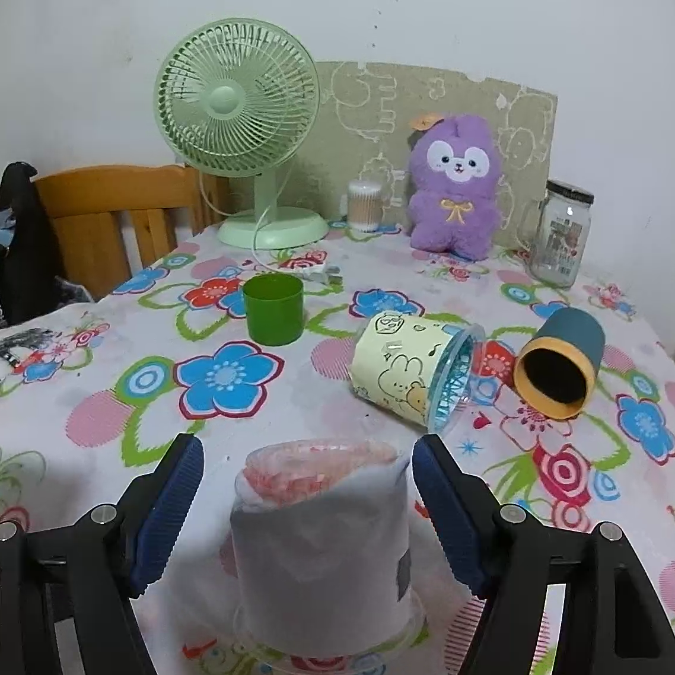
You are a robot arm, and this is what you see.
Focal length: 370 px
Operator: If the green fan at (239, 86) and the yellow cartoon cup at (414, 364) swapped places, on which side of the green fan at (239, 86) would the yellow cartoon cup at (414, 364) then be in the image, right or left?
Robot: Left
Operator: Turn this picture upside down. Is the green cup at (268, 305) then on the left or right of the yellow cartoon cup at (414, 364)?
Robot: Right
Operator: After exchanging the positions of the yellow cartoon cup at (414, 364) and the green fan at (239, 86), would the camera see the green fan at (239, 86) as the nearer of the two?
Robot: Yes
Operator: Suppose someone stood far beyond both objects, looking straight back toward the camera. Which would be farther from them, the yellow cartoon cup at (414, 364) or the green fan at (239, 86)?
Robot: The yellow cartoon cup
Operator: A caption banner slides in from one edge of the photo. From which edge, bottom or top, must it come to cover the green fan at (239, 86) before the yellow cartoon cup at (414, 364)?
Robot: Top
